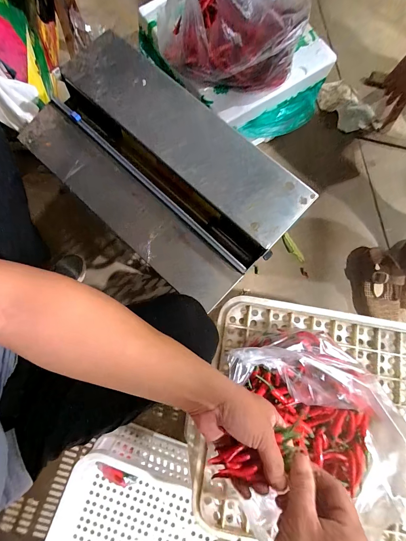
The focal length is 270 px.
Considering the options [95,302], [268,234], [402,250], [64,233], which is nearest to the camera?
[95,302]

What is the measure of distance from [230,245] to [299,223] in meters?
0.477

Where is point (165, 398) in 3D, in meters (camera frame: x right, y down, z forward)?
(-0.045, 0.145, 0.298)

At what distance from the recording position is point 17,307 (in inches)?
9.13

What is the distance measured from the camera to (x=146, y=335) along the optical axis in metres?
0.286

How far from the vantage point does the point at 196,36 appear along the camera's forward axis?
2.028 ft

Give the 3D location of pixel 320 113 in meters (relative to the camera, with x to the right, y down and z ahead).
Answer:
(0.400, -0.552, 1.014)

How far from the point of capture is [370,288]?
2.864 ft

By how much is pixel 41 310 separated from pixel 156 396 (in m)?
0.154

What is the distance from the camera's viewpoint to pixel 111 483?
710 millimetres

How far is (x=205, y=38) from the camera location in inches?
24.54

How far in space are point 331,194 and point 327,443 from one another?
0.743 metres

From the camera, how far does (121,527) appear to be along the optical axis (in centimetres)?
69.4

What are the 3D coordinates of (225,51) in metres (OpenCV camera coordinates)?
(0.044, -0.505, 0.646)

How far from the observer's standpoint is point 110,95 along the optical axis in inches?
18.94

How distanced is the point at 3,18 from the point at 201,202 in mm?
682

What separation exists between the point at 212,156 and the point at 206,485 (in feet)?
1.815

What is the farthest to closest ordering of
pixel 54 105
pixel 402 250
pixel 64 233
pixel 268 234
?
1. pixel 402 250
2. pixel 64 233
3. pixel 54 105
4. pixel 268 234

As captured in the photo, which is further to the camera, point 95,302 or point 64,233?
point 64,233

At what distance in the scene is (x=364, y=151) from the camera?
0.995m

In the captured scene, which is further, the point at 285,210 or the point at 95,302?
the point at 285,210

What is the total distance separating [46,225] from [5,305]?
724mm
